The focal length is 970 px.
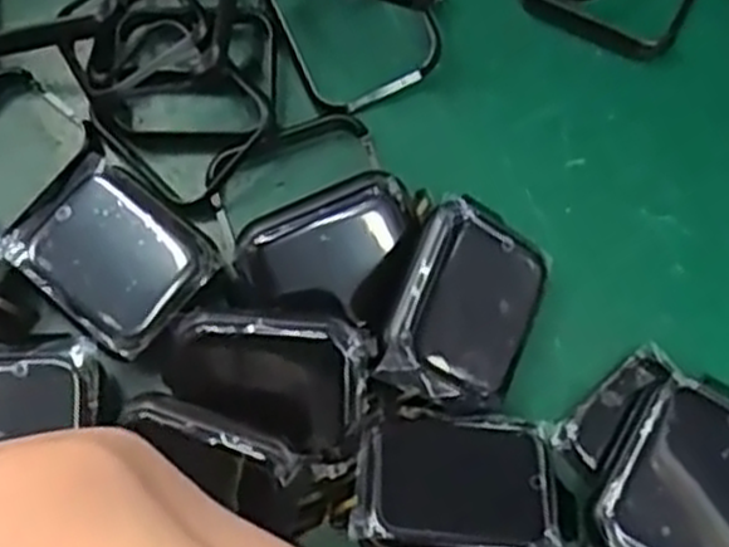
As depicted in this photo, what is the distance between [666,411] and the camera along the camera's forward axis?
21.6 centimetres

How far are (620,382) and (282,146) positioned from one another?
102 mm

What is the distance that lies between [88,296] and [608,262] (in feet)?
0.416

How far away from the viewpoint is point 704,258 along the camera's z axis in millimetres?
246

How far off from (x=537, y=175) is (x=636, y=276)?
0.115 feet

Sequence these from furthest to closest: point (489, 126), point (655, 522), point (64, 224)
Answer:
point (489, 126) > point (64, 224) > point (655, 522)

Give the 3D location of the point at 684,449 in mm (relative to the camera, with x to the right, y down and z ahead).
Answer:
(69, 38, 214)

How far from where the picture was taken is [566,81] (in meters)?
0.260

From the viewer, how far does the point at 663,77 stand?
257 millimetres

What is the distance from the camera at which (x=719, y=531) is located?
0.690 ft

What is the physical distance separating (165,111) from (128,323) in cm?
6.5

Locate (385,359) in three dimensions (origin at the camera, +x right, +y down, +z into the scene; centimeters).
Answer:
(0.4, 1.9, 21.3)

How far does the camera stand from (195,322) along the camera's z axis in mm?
218

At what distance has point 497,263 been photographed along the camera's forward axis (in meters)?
0.226

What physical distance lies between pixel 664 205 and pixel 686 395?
5.3 cm

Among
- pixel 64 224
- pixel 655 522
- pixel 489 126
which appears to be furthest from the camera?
pixel 489 126

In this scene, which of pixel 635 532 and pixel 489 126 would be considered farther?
pixel 489 126

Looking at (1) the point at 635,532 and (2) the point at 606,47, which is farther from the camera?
(2) the point at 606,47

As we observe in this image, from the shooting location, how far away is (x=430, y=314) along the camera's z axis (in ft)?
0.710

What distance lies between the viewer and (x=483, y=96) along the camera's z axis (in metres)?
0.258

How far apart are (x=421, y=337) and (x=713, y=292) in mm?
78

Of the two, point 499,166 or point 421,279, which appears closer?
point 421,279

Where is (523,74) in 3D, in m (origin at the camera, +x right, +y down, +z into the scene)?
(0.042, -0.053, 0.260)
